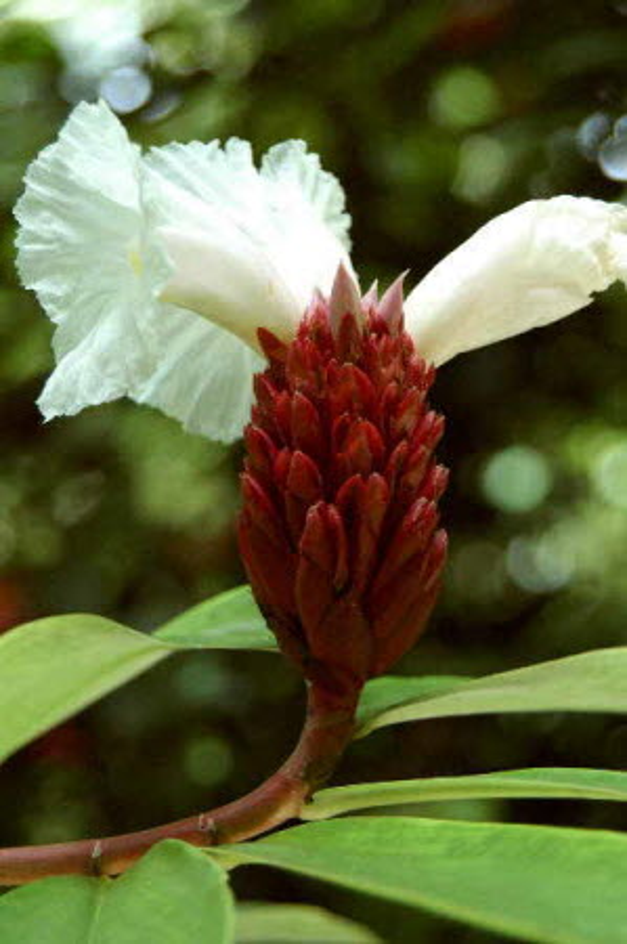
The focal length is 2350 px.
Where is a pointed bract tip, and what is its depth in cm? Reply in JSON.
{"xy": [344, 298], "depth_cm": 56.8}
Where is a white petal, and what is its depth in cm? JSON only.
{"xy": [118, 290], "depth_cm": 59.3}
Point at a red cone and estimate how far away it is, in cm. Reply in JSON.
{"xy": [344, 487], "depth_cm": 54.6}
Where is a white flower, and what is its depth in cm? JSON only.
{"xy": [170, 267], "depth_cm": 55.5}
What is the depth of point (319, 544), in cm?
54.7
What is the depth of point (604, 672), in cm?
58.1
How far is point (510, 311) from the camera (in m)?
0.60
